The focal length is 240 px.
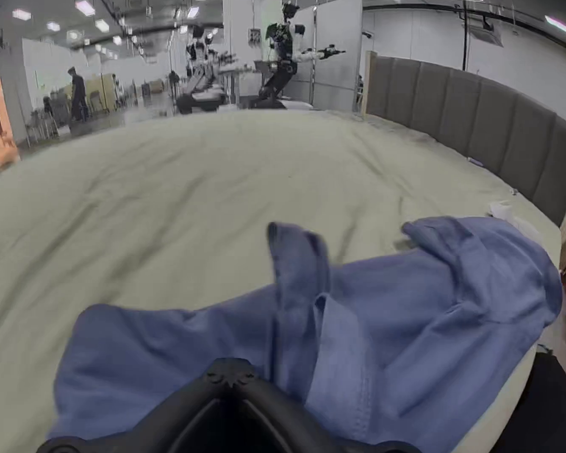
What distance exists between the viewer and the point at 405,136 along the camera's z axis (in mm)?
802

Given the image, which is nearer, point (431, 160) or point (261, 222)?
point (261, 222)

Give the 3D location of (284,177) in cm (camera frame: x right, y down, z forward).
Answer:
(0.3, -7.0, 34.1)

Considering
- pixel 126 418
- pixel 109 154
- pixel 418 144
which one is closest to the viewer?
pixel 126 418

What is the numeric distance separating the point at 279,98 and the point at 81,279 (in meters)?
2.88

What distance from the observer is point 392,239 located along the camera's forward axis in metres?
0.24

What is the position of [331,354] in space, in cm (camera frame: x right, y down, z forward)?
(3.2, 7.5, 13.0)

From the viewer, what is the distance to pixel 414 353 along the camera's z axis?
147mm

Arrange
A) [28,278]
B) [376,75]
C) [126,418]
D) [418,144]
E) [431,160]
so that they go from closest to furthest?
[126,418] < [28,278] < [431,160] < [418,144] < [376,75]

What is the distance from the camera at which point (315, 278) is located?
7.32 inches

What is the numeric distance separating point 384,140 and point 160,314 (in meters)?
0.73

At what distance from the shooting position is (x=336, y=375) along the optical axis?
11.9cm

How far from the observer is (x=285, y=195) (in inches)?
11.61

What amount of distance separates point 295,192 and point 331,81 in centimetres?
327.5

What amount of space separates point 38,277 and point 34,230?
11.8 cm

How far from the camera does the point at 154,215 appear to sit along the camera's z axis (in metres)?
0.24

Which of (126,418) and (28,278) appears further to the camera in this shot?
(28,278)

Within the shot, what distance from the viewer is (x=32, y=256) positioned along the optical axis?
15.9 cm

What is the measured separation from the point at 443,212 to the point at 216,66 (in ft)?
13.41

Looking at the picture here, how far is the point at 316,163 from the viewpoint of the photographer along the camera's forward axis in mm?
406

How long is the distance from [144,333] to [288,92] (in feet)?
14.84

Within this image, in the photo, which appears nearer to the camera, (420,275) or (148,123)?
(420,275)

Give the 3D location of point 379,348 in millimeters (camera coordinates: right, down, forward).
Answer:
(73, 83, 150)
